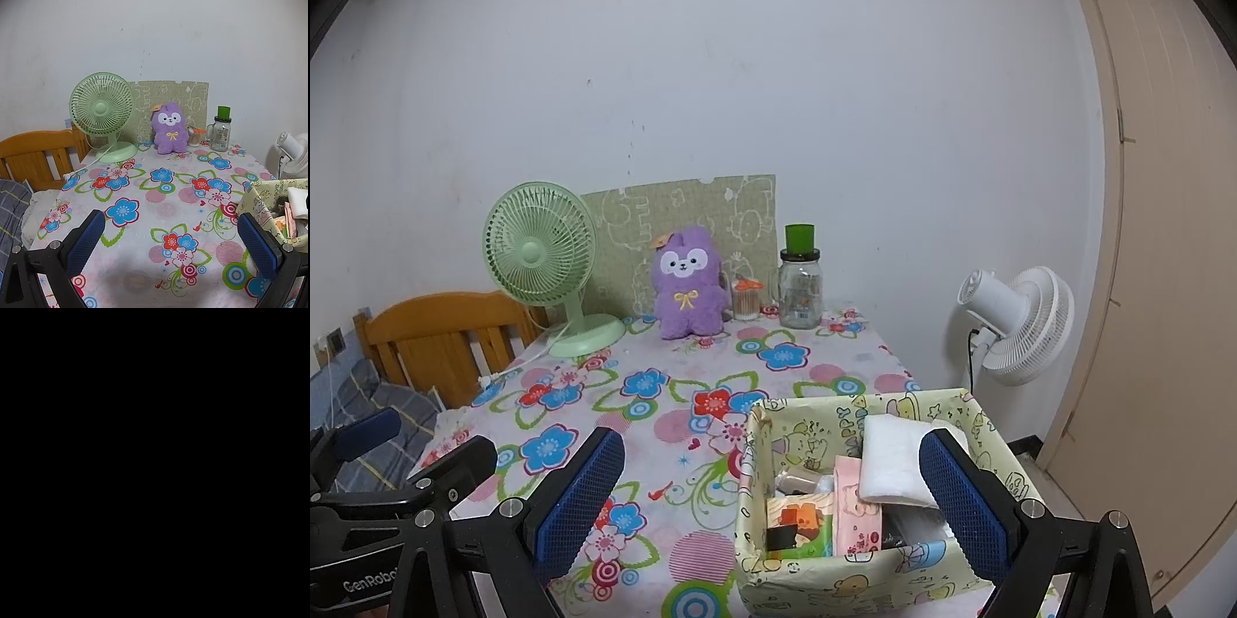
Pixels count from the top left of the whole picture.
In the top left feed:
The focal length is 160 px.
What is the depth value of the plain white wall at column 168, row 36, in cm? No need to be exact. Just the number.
55
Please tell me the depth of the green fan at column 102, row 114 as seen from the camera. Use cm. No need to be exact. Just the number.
46
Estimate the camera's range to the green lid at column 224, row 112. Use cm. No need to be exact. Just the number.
57
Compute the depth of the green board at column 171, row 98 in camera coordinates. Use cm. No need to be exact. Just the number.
68
